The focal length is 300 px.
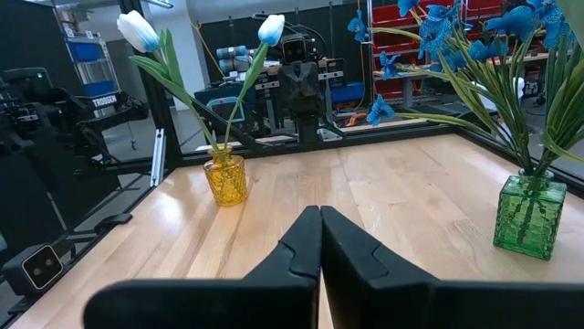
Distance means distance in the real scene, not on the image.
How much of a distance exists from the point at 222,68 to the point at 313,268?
9.686 feet

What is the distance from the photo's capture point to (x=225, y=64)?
276.5 centimetres

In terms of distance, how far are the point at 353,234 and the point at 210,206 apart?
1.611ft

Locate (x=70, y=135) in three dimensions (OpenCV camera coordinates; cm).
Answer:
(-54.8, -7.4, 72.0)

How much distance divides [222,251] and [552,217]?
38.3cm

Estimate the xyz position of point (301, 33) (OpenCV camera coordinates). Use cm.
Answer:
(1.7, -27.9, 62.1)

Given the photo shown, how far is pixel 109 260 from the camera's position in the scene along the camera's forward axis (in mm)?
419

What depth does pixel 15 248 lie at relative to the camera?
193.7 cm

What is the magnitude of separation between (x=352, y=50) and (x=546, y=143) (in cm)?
462.5

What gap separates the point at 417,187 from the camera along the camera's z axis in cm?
50.4

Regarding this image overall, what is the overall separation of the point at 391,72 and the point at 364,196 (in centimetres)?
25.7

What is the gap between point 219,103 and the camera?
2.691 metres

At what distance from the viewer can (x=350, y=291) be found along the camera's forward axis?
0.068 metres

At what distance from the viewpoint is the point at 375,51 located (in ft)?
14.023

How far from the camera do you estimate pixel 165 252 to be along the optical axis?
1.386 ft

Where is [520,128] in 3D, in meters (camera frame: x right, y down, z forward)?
(0.225, -0.037, 0.291)

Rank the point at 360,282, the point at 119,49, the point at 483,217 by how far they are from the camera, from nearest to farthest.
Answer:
the point at 360,282 → the point at 483,217 → the point at 119,49

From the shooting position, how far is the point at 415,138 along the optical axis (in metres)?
0.747

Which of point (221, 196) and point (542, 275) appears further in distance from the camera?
point (221, 196)

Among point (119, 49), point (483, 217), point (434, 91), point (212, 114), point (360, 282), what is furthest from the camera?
point (119, 49)

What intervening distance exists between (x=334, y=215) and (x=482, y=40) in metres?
0.279

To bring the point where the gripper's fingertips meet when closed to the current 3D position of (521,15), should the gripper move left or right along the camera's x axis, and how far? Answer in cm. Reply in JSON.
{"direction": "right", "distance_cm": 18.3}

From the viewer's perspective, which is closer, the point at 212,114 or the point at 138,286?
the point at 138,286

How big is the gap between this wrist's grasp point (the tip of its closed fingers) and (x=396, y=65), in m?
0.233

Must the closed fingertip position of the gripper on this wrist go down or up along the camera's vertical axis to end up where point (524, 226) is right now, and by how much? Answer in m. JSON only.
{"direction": "down", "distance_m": 0.047}

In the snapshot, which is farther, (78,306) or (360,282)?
(78,306)

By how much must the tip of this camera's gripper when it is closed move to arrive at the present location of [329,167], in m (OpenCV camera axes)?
(0.068, -0.014, 0.532)
